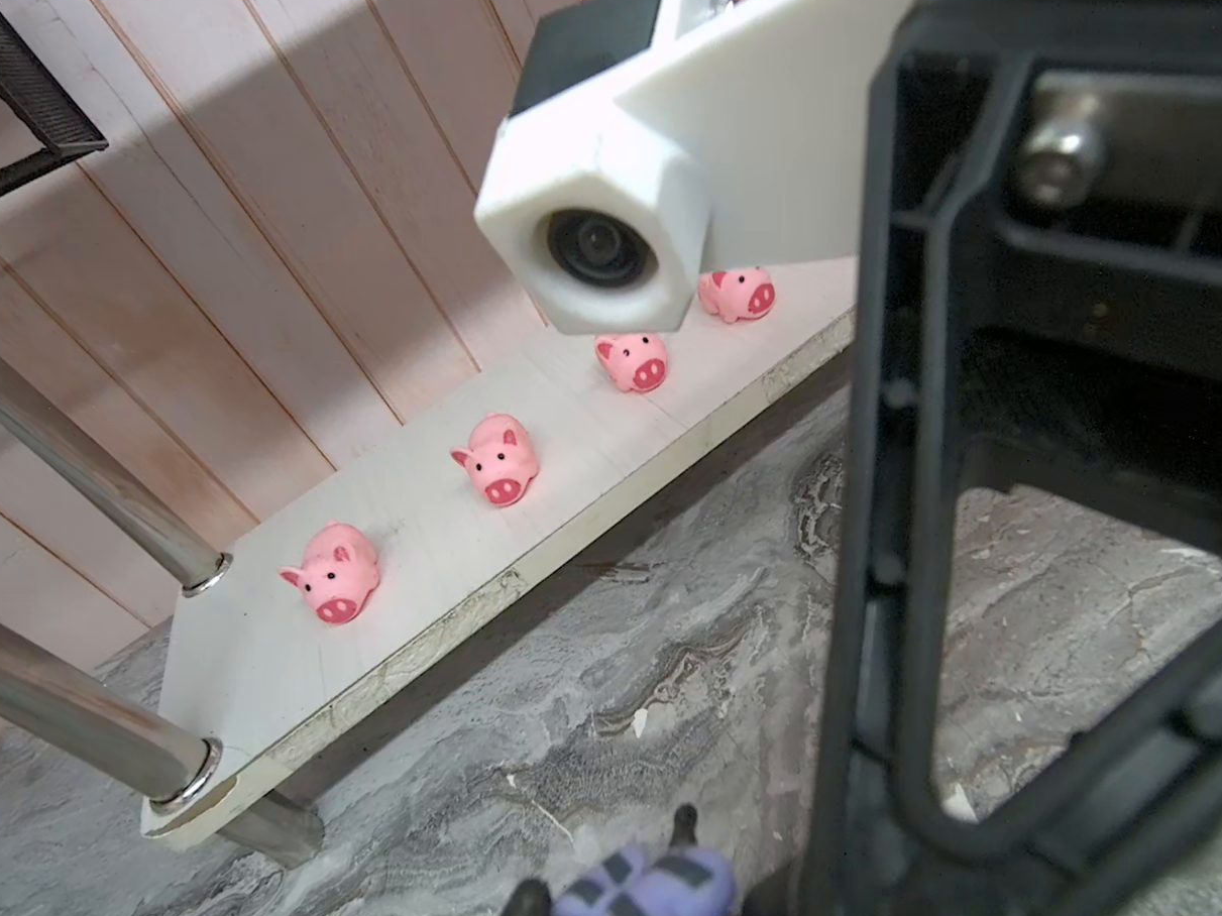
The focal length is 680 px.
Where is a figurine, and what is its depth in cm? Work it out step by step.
Position in the image: (339, 574)
Edge pixels: (308, 544), (366, 601)
Apparent size = sqrt((366 - 308)**2 + (601 - 544)**2) = 81 px
True size ~ 3.5 cm
Depth = focal length * true size / apparent size = 680 * 3.5 / 81 = 29.4 cm
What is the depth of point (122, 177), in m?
0.43
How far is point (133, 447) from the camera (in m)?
0.49
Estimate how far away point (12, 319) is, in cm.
43.9
